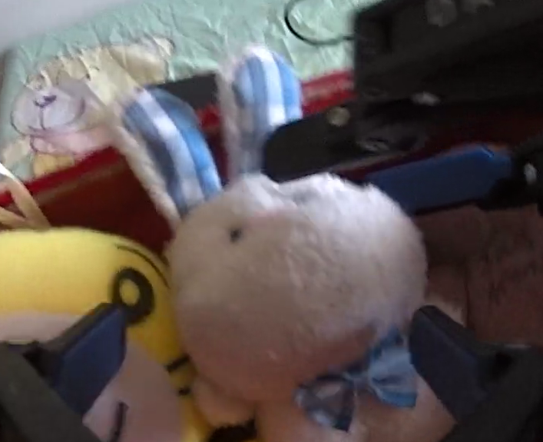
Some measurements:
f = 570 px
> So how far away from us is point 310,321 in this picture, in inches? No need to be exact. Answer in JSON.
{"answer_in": 6}
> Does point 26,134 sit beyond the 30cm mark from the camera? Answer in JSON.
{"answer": true}
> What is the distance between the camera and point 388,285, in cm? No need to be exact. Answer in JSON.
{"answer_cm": 16}
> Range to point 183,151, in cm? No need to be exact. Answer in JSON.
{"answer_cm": 19}
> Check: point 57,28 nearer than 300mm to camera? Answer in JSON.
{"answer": false}
